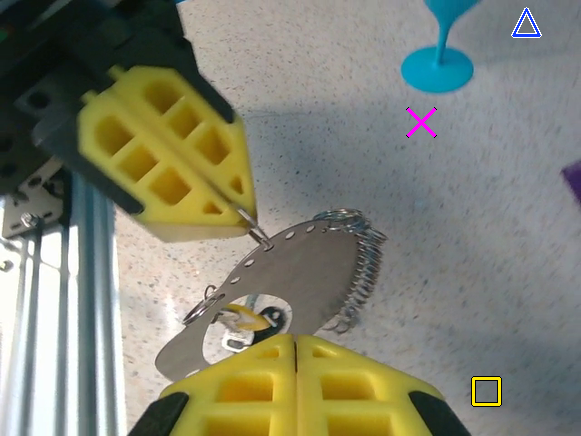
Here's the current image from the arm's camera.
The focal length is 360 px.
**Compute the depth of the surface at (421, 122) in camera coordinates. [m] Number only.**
0.356

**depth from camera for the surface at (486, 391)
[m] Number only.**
0.239

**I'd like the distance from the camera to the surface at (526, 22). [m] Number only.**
0.400

